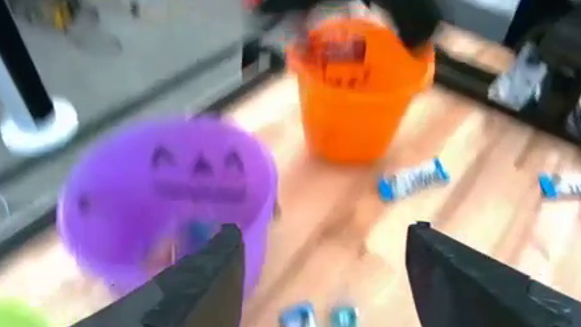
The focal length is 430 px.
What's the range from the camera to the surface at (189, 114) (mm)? 596 mm.
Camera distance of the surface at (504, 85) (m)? 0.656 m.
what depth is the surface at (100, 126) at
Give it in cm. 183.6 cm.
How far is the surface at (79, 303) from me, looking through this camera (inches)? 16.5 in.
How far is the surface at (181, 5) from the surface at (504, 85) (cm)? 230.9 cm.
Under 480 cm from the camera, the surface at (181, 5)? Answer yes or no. Yes.
